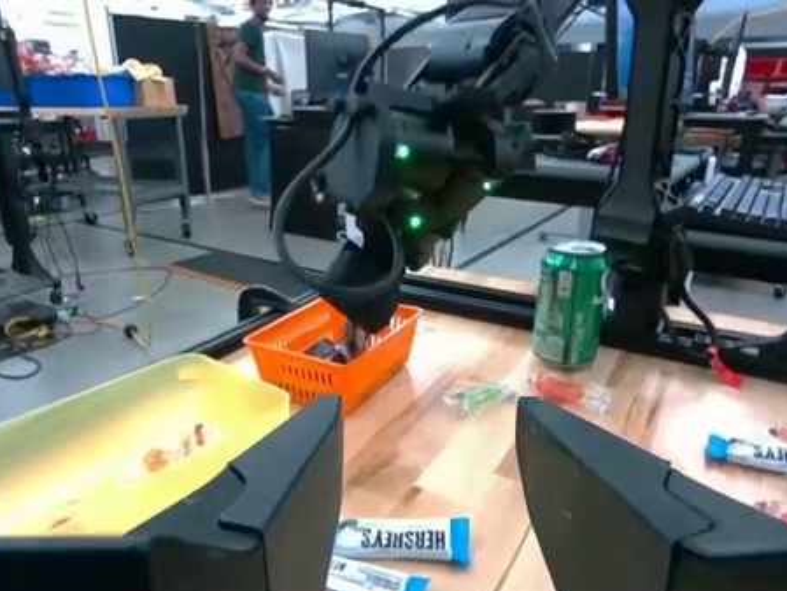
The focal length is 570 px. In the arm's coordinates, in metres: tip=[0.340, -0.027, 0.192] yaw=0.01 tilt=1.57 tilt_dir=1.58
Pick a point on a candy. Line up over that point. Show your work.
Candy: at (432, 541)
Where the gripper would land: below the picture
Gap right in the picture ≈ 0.032 m
Gap up in the picture ≈ 0.176 m
Picture right, in the arm's axes = (cos(yaw), sin(yaw)) = (cos(0.01), sin(0.01)) = (1.000, 0.010)
Picture up, in the arm's axes = (-sin(yaw), cos(yaw)) = (-0.010, 1.000)
Move = gap right × picture right + gap up × picture up = 0.032 × (1.000, 0.010) + 0.176 × (-0.010, 1.000) = (0.030, 0.176) m
Target = tip + move = (0.340, -0.027) + (0.030, 0.176) = (0.370, 0.149) m
Length of the move = √(0.030² + 0.176²) = 0.179 m
Already lined up (within 0.02 m)? 0.179 ≥ 0.02, so no
